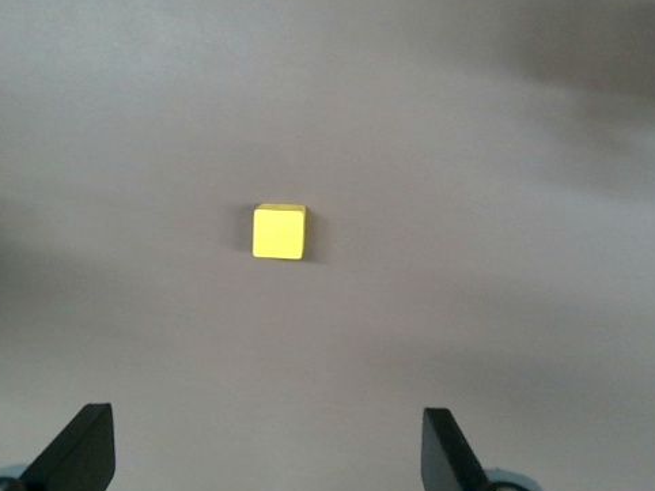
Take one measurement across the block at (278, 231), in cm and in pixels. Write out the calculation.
True size ~ 5.5 cm
Edges: (251, 229), (306, 233)
Apparent size = sqrt((306 - 251)**2 + (233 - 229)**2) = 55 px
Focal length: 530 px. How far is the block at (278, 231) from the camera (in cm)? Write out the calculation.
Distance from the camera = focal length * true size / apparent size = 530 * 5.5 / 55 = 53.0 cm
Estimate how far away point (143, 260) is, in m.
0.596
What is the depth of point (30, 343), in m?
0.622
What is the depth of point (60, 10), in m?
0.550
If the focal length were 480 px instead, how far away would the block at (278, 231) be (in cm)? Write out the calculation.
Distance from the camera = focal length * true size / apparent size = 480 * 5.5 / 55 = 48.0 cm
